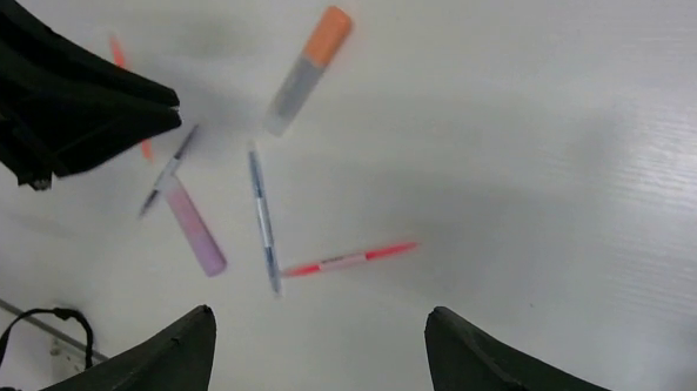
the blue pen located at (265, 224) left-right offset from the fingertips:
Left 58mm
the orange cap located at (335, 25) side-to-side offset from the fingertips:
Right 11mm
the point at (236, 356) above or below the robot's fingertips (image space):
Below
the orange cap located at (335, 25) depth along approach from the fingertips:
295mm
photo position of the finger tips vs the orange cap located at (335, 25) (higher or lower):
Lower
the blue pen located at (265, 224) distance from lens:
453mm
